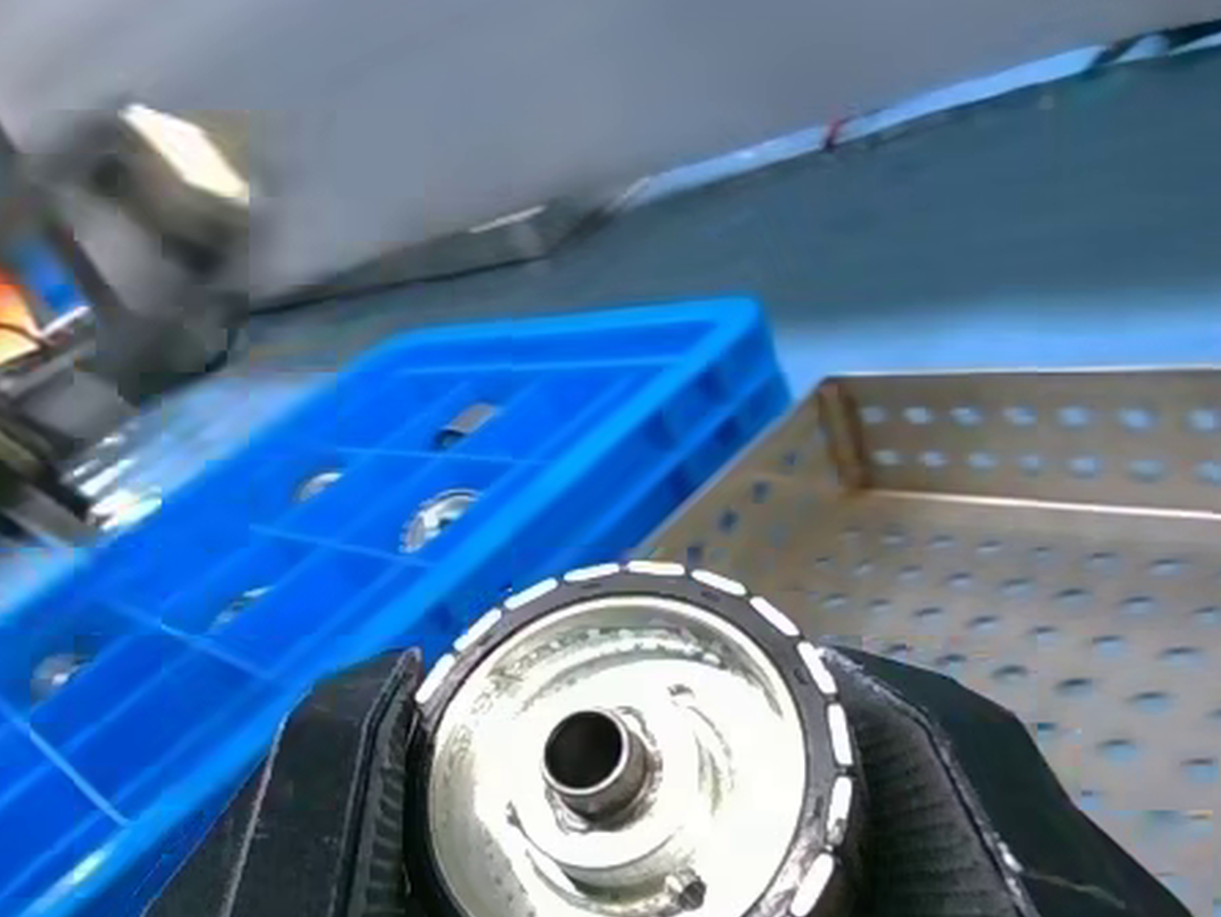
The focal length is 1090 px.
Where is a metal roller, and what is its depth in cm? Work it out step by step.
Location: (636, 797)
Opposite edges: (417, 785), (857, 810)
Span in pixels = √((857 − 417)² + (810 − 785)²) = 441 px
Physical span ≈ 3.4 cm
Depth = focal length × physical span ÷ span in pixels = 1090 × 3.4 ÷ 441 = 8.4 cm
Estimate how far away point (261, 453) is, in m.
0.47
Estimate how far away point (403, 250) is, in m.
0.86
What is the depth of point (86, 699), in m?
0.38
